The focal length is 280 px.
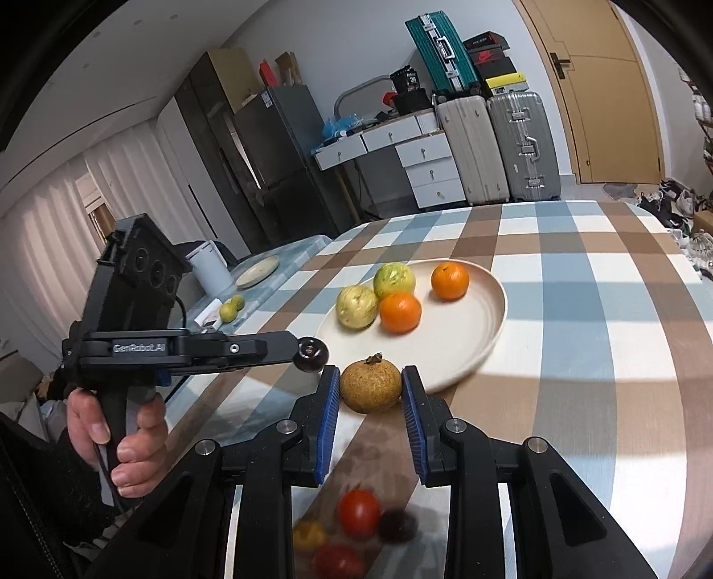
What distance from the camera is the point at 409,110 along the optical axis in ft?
5.708

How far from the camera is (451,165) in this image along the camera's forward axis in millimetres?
1811

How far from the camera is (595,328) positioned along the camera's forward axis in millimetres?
218

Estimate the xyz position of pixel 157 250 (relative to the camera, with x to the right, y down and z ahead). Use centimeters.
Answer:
(-15.4, -4.2, 15.2)

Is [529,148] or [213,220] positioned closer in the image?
[529,148]

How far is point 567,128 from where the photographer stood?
1.669m

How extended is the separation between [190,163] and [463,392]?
4.450 m

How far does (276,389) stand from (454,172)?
2.041m

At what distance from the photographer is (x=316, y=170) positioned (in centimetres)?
249.9

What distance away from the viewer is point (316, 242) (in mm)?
1263

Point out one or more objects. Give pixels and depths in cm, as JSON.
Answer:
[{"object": "checked desk", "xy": [579, 356], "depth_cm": 20.5}, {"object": "brown rough fruit", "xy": [371, 386], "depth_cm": 13.0}]

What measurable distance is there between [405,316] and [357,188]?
299.7 centimetres

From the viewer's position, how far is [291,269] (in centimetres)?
110.6

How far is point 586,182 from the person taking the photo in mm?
1906

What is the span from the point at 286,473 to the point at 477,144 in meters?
2.098

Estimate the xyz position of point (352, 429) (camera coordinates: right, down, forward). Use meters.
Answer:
(-0.016, 0.121, 0.253)

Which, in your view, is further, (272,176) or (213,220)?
(213,220)

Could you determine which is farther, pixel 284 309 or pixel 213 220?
pixel 213 220
